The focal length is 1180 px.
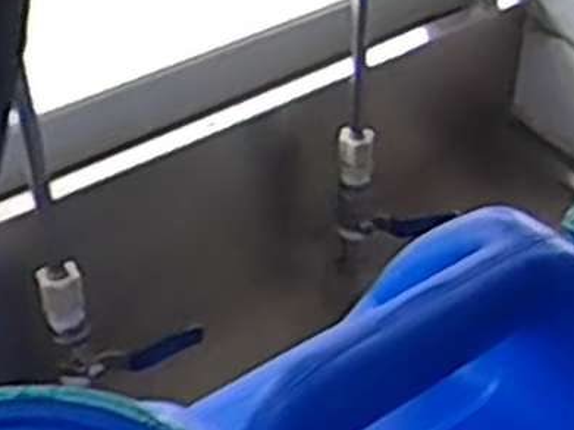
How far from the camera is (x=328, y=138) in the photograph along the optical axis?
92.9 centimetres

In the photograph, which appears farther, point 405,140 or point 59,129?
point 405,140

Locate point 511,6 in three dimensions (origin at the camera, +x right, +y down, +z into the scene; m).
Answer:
(0.208, -0.194, 1.082)

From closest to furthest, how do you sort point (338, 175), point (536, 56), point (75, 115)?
point (75, 115), point (338, 175), point (536, 56)

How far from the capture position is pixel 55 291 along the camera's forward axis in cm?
80.2

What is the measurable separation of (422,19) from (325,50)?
0.23 meters

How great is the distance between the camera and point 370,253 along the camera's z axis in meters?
0.96

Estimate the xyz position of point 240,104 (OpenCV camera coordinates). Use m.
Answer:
(-0.035, -0.083, 0.903)

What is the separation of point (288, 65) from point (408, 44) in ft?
0.73

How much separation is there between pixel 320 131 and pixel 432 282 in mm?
576

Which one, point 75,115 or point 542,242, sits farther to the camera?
point 75,115

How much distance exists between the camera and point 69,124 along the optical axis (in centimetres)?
86.0

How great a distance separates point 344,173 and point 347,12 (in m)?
0.13

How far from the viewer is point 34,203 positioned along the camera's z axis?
768 millimetres

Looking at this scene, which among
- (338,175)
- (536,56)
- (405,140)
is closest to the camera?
(338,175)

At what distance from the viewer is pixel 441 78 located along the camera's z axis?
3.757ft

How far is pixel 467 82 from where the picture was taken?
3.706 ft

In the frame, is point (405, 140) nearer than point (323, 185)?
No

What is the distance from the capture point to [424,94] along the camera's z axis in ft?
3.81

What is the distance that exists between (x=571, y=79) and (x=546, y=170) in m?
0.09

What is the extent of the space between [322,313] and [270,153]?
0.499 feet

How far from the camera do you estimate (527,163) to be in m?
1.12

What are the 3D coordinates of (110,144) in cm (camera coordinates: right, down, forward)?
(-12.7, -5.1, 87.8)
